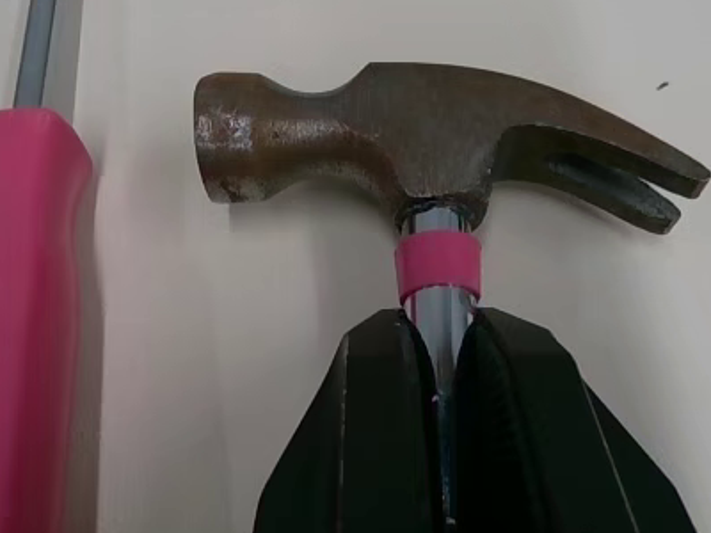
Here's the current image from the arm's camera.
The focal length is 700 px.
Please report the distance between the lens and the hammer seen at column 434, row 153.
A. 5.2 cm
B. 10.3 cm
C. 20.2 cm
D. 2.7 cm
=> B
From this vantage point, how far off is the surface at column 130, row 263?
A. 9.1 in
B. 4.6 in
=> B
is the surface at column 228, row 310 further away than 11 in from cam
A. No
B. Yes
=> A
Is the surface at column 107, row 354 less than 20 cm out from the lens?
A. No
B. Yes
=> B
